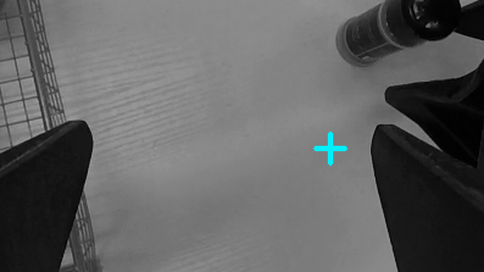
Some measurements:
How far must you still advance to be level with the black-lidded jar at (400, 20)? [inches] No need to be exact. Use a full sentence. The fingertips would come level with the black-lidded jar at (400, 20) after a forward move of 5 in.
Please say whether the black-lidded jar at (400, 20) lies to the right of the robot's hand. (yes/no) Yes.
